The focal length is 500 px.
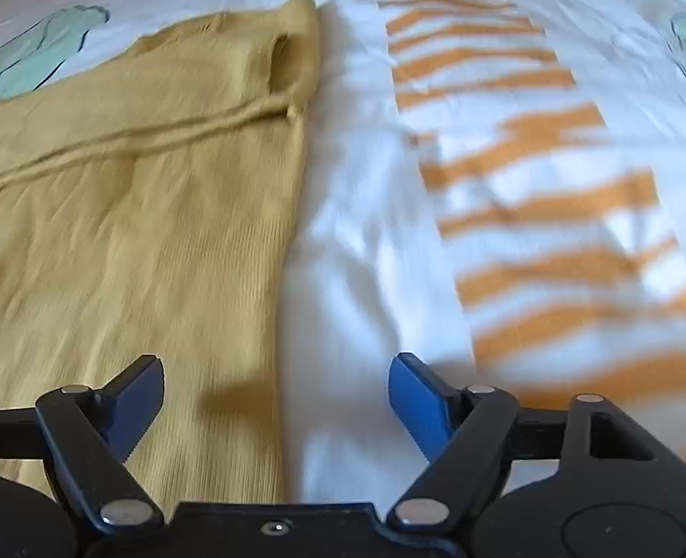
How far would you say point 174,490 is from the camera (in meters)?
0.138

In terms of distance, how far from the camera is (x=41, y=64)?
394 mm

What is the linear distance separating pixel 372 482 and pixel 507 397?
58mm

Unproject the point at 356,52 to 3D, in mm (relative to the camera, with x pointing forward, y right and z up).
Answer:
(288, 11, 139)

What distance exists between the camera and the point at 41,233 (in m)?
0.228

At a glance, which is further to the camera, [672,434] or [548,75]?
[548,75]

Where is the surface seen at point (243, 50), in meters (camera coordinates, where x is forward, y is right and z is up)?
(0.292, -0.061, 0.146)

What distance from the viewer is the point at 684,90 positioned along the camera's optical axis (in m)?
0.212

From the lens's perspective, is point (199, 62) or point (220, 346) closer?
point (220, 346)

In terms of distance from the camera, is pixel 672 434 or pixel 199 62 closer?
pixel 672 434

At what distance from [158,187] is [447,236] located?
0.466 ft

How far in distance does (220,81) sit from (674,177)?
254 mm

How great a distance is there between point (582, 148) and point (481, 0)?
18.5cm

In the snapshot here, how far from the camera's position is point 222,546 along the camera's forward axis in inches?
2.07

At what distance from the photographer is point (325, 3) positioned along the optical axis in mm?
337

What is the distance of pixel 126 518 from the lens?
0.175 feet

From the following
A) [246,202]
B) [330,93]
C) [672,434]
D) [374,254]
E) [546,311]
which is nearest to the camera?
[672,434]

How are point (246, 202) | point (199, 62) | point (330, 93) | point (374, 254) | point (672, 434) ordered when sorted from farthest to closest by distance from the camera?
point (199, 62) > point (330, 93) > point (246, 202) > point (374, 254) > point (672, 434)

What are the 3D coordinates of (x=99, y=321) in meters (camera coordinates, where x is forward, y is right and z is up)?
(0.186, -0.098, -0.018)

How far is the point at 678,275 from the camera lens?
163mm

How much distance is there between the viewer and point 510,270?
17.7cm
